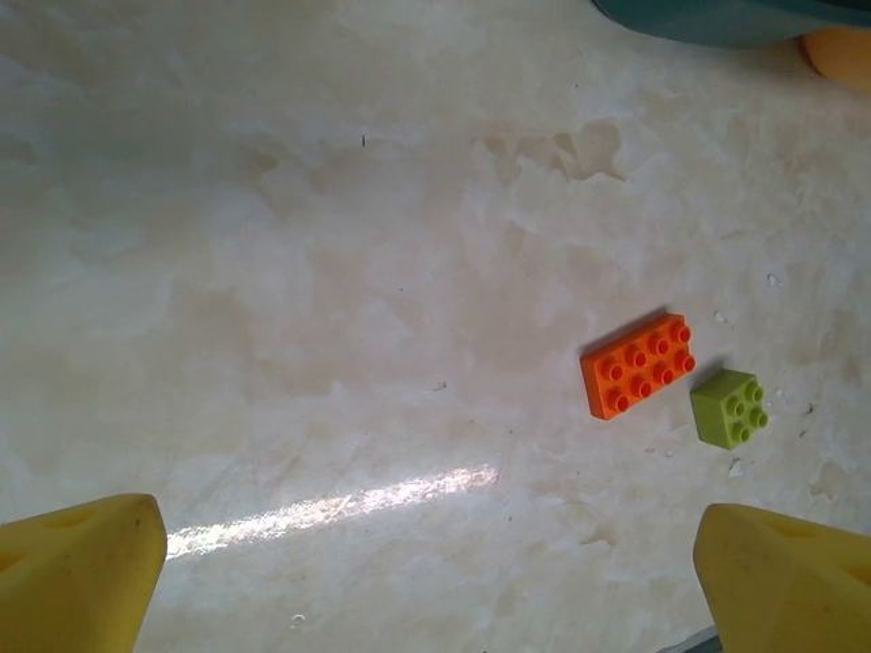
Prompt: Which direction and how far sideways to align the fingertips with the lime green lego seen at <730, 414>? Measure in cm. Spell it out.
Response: sixteen centimetres right

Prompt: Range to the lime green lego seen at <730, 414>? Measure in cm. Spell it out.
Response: twenty-eight centimetres

